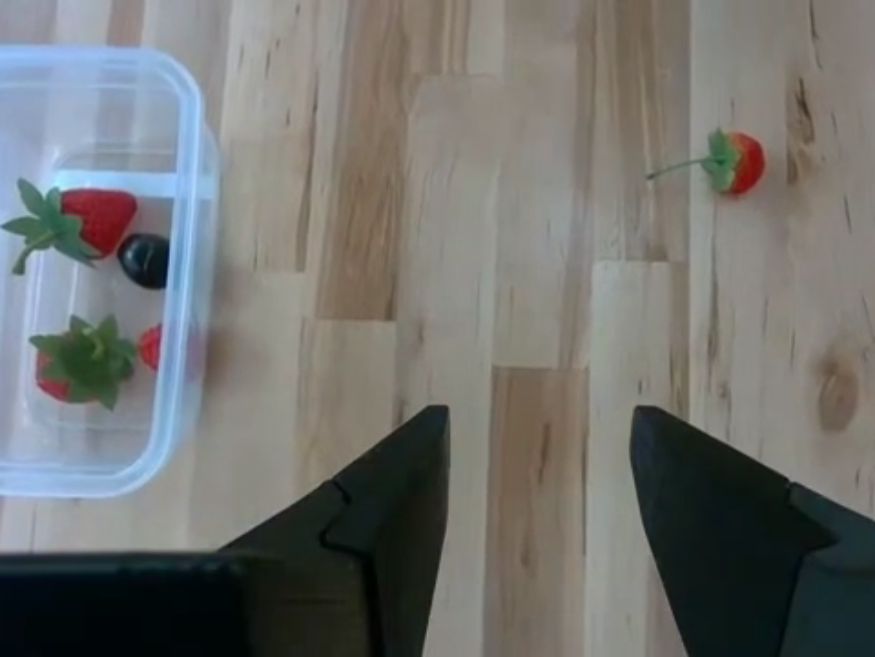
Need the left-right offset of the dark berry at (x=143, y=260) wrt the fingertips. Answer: Something like 6.7in left.
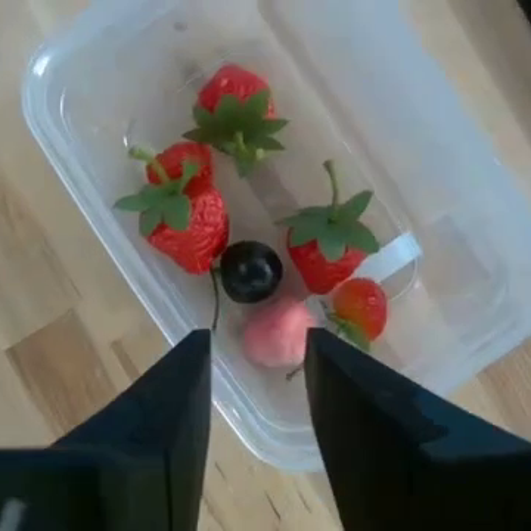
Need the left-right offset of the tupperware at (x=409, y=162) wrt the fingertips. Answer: Something like 3.0in right.
